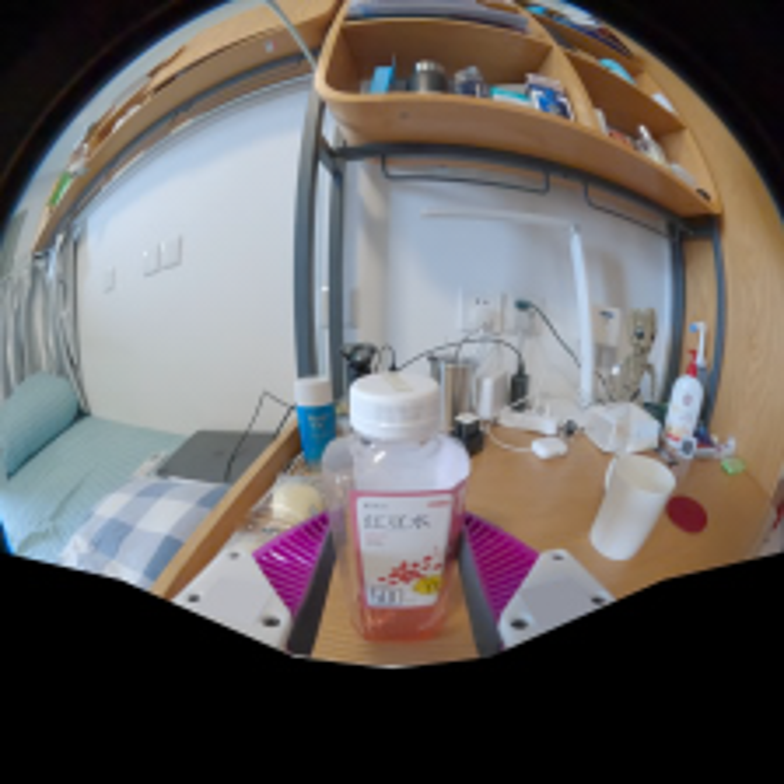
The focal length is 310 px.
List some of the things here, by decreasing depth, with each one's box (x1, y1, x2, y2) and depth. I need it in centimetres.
- gray laptop: [158, 430, 273, 483]; 56.1 cm
- white power strip: [133, 452, 168, 480]; 55.0 cm
- white desk lamp: [424, 210, 595, 410]; 52.7 cm
- white power strip: [497, 410, 556, 434]; 52.2 cm
- stainless steel cup: [427, 354, 476, 430]; 47.0 cm
- blue bottle: [294, 378, 336, 466]; 35.7 cm
- white plastic cup: [588, 455, 676, 560]; 23.3 cm

